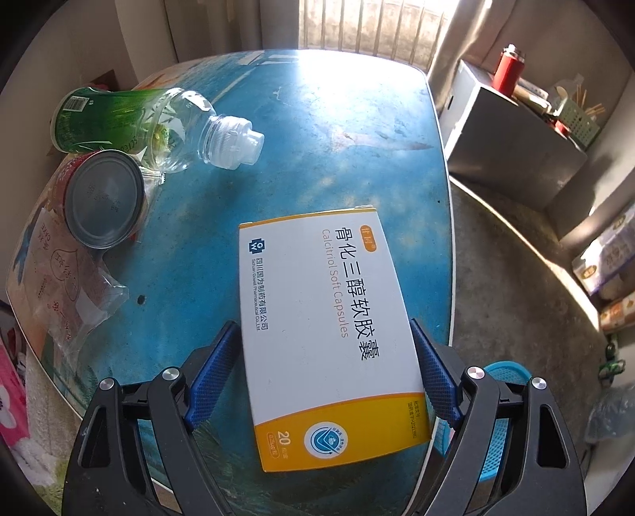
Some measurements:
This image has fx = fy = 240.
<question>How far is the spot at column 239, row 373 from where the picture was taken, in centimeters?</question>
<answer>11cm</answer>
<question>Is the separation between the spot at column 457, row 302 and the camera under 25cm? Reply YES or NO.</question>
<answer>NO</answer>
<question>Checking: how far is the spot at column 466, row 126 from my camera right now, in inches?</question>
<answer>24in</answer>
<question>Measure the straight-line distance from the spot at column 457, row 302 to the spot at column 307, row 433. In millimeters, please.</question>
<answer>649mm</answer>
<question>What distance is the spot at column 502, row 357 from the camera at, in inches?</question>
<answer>21in</answer>
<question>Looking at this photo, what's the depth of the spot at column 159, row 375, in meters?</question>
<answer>0.07m</answer>
